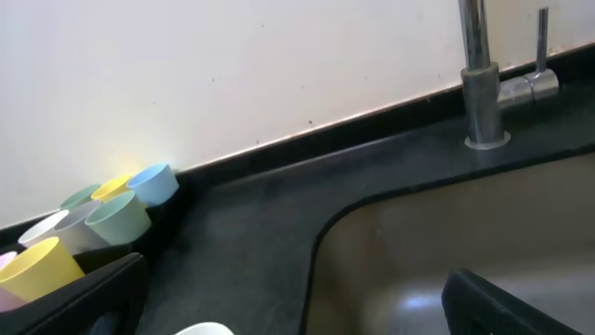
Input: Would you say the green cup at (118, 220) is left or right of the gripper?
Output: left
Input: What distance separates the green cup at (118, 220) from the camera? Answer in cm. Just the number.
Output: 42.3
Input: From where this photo was taken, how far away is the faucet? Answer in cm. Just the number.
Output: 33.1
Input: Does the faucet appear on the right-hand side relative to the gripper?
Output: yes
